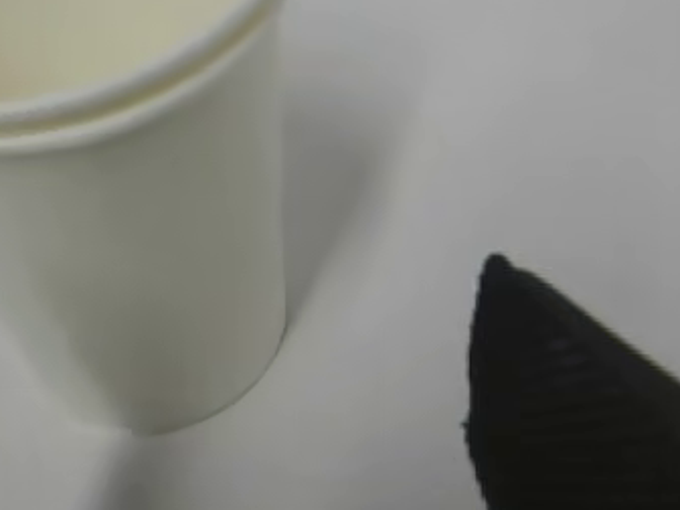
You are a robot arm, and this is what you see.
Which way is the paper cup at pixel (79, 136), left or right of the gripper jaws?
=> Left
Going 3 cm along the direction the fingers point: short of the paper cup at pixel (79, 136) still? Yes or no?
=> No
